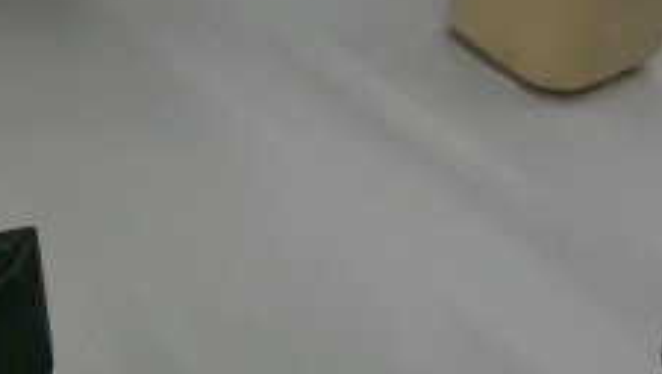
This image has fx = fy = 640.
**what is distance of the white table sheet near <239, 225> to the camera
A) 45 centimetres
B) 21 centimetres**
B

**the camera and pixel <27, 98> less than 60 centimetres apart?
A) Yes
B) No**
A

**Tell me the distance between pixel <54, 107> and the white table sheet near <239, 225>.
A) 10 centimetres
B) 6 centimetres**
A

**Checking: how far is pixel <601, 263> from my camera right now?
A) 10 centimetres
B) 22 centimetres
C) 44 centimetres
D) 91 centimetres**
B

